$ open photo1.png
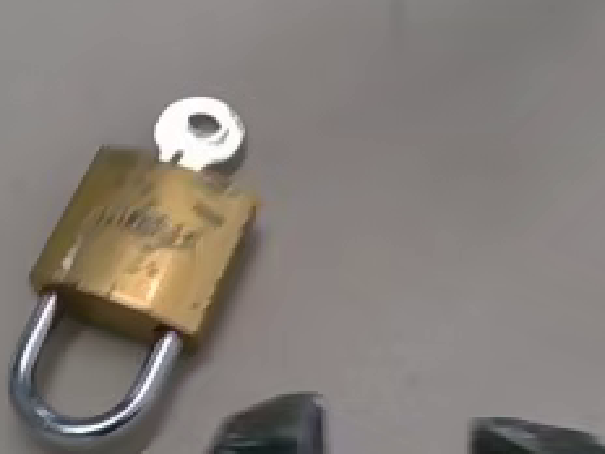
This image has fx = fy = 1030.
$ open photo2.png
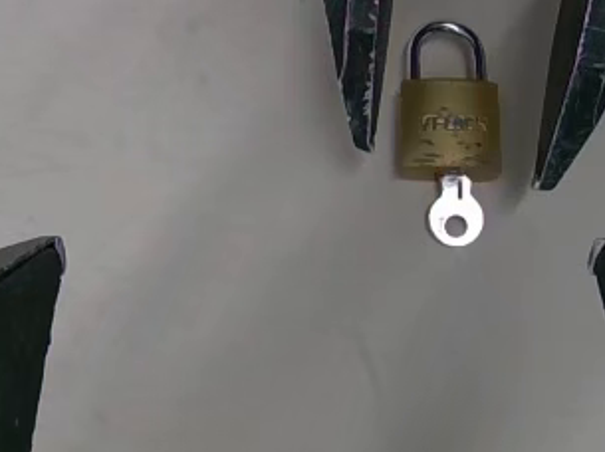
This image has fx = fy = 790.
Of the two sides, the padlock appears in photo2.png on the right.
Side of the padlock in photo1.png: left.
